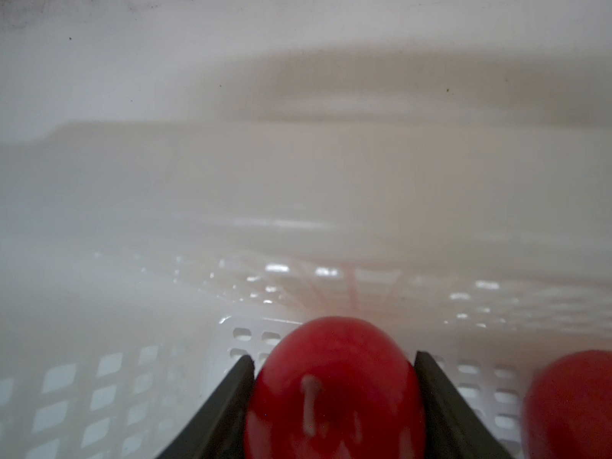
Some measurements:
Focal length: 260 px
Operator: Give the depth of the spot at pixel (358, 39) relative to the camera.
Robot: 6.1 in
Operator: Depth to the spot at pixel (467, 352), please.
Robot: 4.5 in
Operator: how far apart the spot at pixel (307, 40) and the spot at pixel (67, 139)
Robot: 6.9 in
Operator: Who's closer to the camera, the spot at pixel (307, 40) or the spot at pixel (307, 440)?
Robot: The spot at pixel (307, 440)
